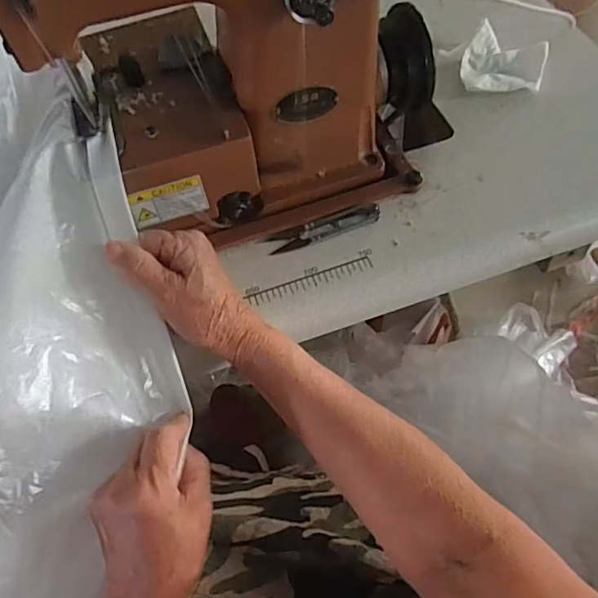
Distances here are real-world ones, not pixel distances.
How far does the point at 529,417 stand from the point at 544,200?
38.6 centimetres

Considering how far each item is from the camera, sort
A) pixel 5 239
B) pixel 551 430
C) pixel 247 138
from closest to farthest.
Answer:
pixel 5 239
pixel 247 138
pixel 551 430

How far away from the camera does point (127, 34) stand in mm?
488

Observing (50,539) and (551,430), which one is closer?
(50,539)

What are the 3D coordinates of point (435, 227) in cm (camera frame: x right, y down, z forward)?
(11.9, -6.2, 46.1)

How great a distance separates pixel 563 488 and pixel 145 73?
703mm

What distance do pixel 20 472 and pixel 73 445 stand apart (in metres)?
0.034

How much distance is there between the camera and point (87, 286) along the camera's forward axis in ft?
1.252

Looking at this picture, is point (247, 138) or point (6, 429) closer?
point (6, 429)

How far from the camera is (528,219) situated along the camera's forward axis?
1.529 ft

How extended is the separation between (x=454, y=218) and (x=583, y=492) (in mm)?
458

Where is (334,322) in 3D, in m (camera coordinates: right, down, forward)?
(0.030, 0.020, 0.451)

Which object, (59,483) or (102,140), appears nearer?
(59,483)

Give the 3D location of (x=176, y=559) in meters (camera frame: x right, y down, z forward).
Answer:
(-0.075, 0.160, 0.325)

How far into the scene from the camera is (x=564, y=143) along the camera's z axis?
0.511 m

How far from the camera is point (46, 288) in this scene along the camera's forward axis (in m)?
0.358

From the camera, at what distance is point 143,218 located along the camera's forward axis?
43.5 cm

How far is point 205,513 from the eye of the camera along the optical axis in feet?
1.149

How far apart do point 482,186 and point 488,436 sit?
0.423 metres

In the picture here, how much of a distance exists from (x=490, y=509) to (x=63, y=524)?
270mm

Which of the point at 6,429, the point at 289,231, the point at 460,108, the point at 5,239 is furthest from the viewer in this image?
the point at 460,108

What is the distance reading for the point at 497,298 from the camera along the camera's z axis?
1210mm

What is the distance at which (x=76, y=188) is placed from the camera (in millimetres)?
388
